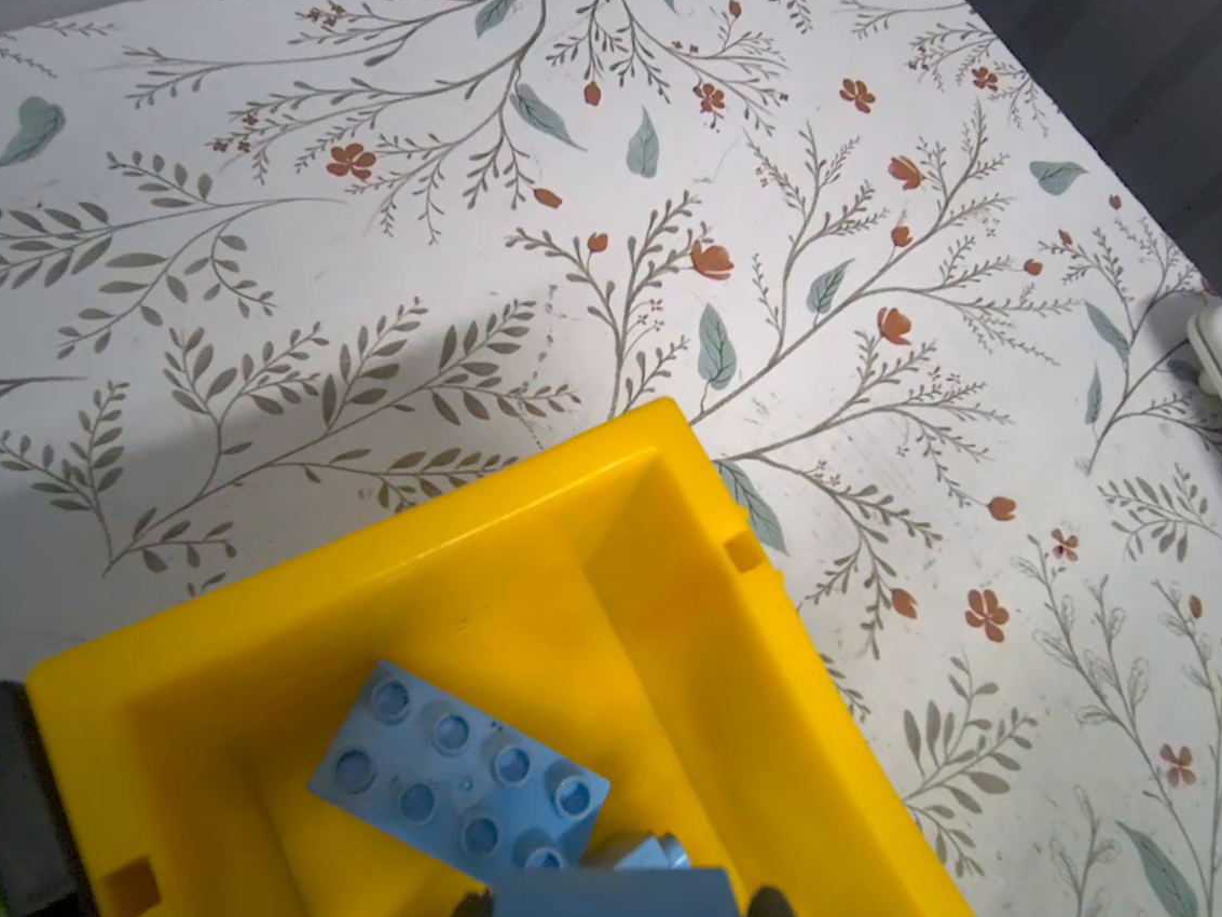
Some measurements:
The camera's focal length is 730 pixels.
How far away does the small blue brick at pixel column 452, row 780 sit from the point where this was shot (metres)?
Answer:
0.163
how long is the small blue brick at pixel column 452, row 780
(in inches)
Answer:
2.4
